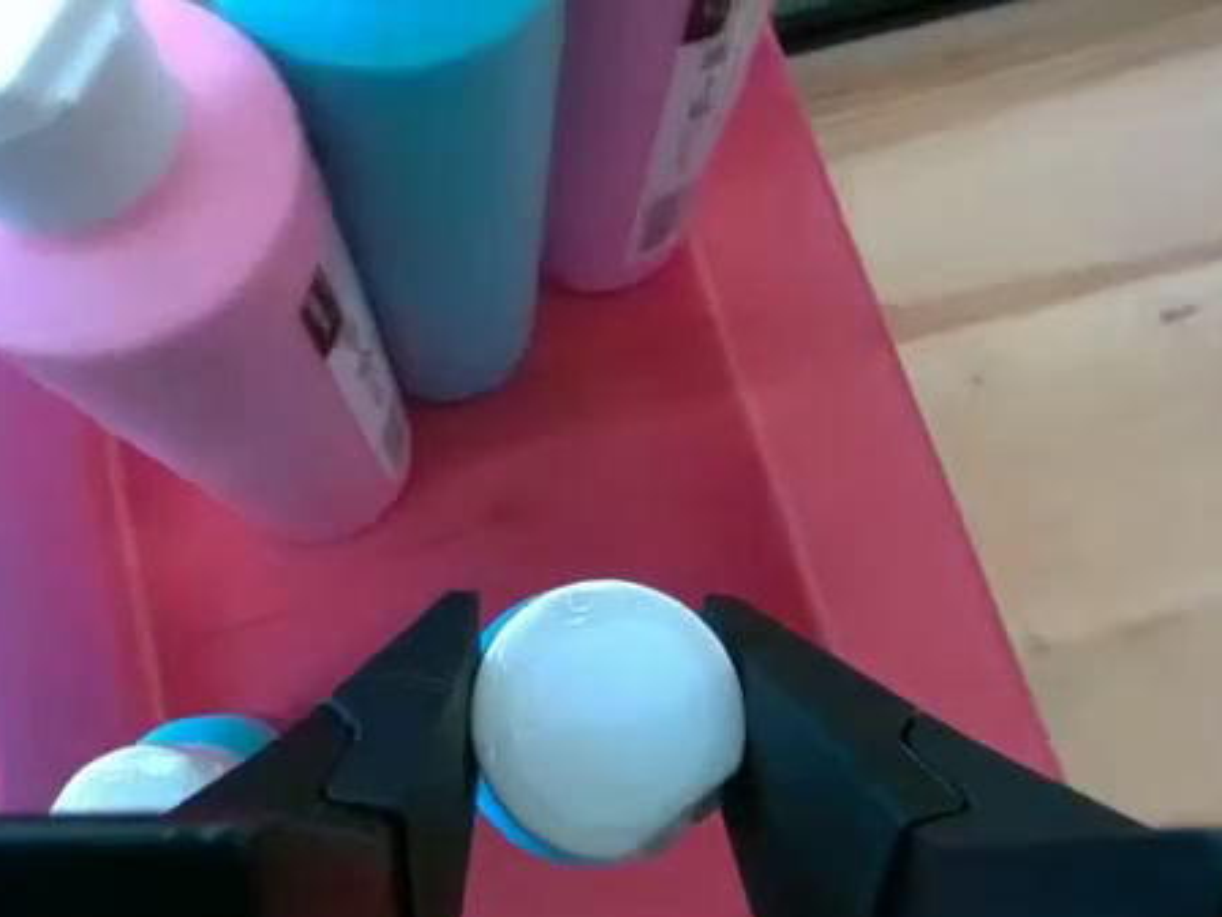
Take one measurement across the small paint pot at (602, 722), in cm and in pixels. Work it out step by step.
Physical size ≈ 2.7 cm
Edges: (608, 580), (608, 863)
Apparent size = 863 - 580 = 283 px
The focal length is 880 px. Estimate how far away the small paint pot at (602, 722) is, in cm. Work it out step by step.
Depth = focal length · physical size / apparent size = 880 · 2.7 / 283 = 8.4 cm
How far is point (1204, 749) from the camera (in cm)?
21.7
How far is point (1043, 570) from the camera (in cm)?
22.7
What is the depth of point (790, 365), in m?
0.22
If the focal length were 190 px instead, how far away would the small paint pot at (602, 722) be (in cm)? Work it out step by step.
Depth = focal length · physical size / apparent size = 190 · 2.7 / 283 = 1.8 cm
